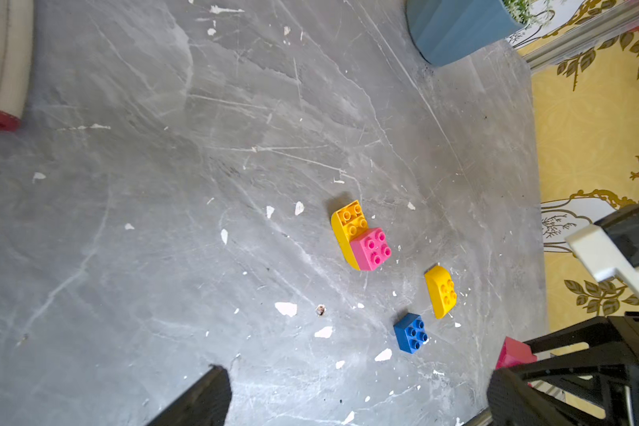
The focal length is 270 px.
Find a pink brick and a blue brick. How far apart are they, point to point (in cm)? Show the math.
Pink brick: at (370, 247), depth ≈ 26.4 cm
Blue brick: at (410, 329), depth ≈ 31.7 cm
Difference in the image plane ≈ 10.6 cm
Depth difference = 31.7 - 26.4 = 5.3 cm
Straight-line distance = √(difference in the image plane² + depth difference²) = √(10.6² + 5.3²) = 11.9 cm
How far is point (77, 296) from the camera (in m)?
0.165
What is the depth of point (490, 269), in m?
0.492
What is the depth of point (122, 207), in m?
0.181
